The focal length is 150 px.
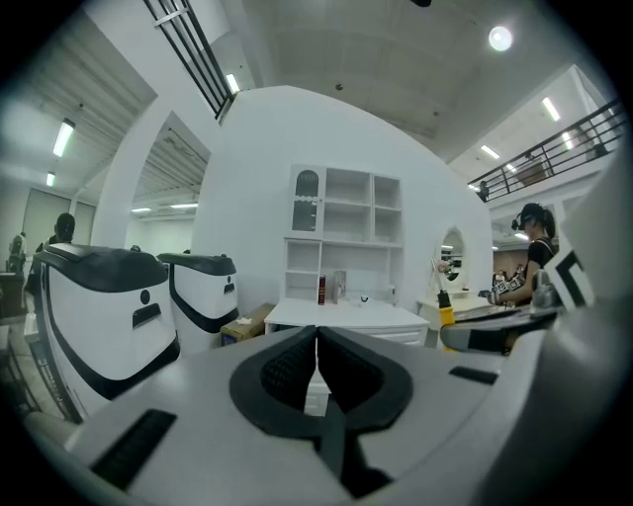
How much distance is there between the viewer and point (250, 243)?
4.614 feet

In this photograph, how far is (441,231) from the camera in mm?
1388

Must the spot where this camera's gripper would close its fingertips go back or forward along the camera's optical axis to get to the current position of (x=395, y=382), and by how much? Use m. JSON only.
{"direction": "back", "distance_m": 0.067}

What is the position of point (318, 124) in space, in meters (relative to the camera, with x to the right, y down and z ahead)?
(0.046, -1.541, 1.448)

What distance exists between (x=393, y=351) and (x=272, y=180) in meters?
1.658

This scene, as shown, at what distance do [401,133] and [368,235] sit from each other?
1.541 metres

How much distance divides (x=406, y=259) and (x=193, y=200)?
430.1cm

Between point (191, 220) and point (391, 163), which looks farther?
point (191, 220)

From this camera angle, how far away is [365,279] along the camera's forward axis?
4.497 feet

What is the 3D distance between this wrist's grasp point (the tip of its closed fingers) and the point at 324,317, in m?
0.851

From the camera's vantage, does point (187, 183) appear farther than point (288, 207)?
Yes

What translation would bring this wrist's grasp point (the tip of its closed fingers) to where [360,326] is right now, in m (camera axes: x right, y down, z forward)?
(0.243, 0.351, 0.652)

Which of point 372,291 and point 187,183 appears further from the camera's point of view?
point 187,183

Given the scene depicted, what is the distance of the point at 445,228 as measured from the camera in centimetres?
138.9

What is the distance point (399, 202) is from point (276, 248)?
120.4 centimetres

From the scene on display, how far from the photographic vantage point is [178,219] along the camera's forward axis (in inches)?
135.25

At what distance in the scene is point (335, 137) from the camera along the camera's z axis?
1432mm

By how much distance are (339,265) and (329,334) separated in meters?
1.304

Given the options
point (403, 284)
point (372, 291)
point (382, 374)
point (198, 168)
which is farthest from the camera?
point (198, 168)

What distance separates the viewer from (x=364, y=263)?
1.378m

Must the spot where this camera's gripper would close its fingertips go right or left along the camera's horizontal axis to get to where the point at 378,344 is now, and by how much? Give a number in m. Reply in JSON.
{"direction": "right", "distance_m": 0.028}

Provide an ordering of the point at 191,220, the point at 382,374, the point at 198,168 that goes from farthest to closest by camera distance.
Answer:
the point at 191,220
the point at 198,168
the point at 382,374

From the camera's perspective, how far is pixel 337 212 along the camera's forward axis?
1382mm

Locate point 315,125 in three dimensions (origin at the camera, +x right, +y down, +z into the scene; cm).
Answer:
(-0.1, -152.4, 144.7)

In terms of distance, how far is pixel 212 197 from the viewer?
56.89 inches

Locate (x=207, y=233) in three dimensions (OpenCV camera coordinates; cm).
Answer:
(-118.0, -21.9, 142.6)

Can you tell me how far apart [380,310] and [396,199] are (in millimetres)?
992
